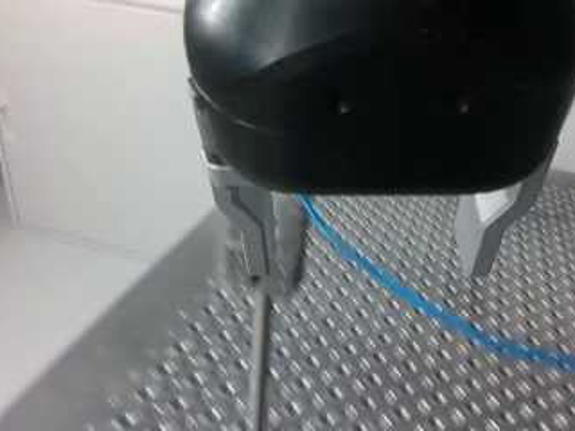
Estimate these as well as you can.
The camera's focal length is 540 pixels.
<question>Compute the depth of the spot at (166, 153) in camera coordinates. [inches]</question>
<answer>56.2 inches.</answer>
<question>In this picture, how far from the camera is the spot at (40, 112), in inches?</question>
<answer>58.9 inches.</answer>
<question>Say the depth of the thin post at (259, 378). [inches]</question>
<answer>10.2 inches.</answer>
